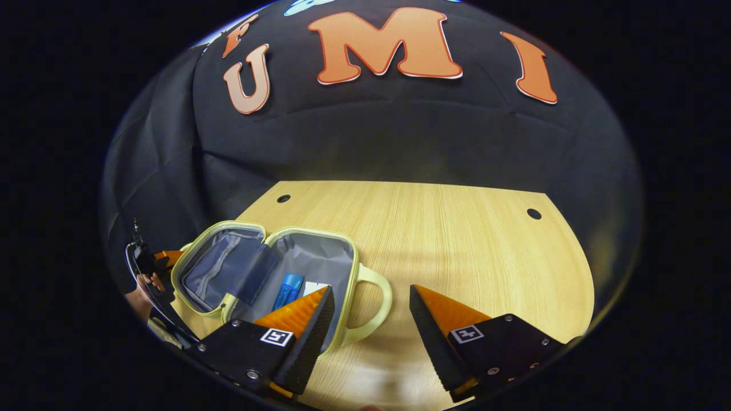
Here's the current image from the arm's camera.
### At what distance from the camera does the suitcase @ (x=268, y=274) appear?
(A) 312 millimetres (B) 681 millimetres
A

### At what distance from the camera does the wooden table @ (x=456, y=240) appear?
(A) 121 millimetres (B) 68 millimetres (C) 381 millimetres (D) 214 millimetres
C

### At what distance from the camera does the blue tube @ (x=286, y=290) appear?
(A) 39 millimetres (B) 75 millimetres (C) 146 millimetres (D) 283 millimetres
D

### At what distance from the camera does the surface at (x=319, y=321) appear?
(A) 45 millimetres (B) 94 millimetres (C) 197 millimetres
B

### At what distance from the camera does the surface at (x=258, y=131) appear?
(A) 256 millimetres (B) 997 millimetres (C) 129 millimetres (D) 505 millimetres
D

### At what distance from the camera does the surface at (x=278, y=238) appear?
(A) 359 millimetres (B) 744 millimetres
A

### Camera-wise, the surface at (x=288, y=200) or the surface at (x=519, y=249), which is closer?
(A) the surface at (x=519, y=249) (B) the surface at (x=288, y=200)
A

